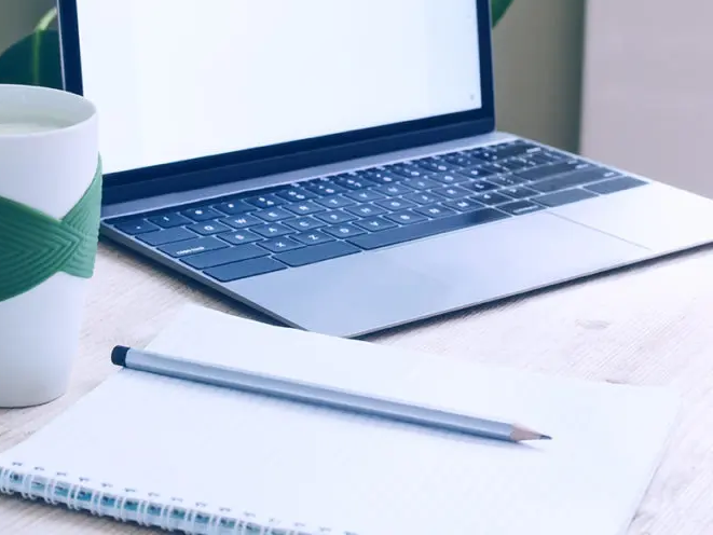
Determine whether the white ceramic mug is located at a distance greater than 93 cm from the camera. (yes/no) no
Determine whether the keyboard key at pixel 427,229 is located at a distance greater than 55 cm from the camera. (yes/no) yes
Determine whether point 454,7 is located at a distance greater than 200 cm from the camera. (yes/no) no
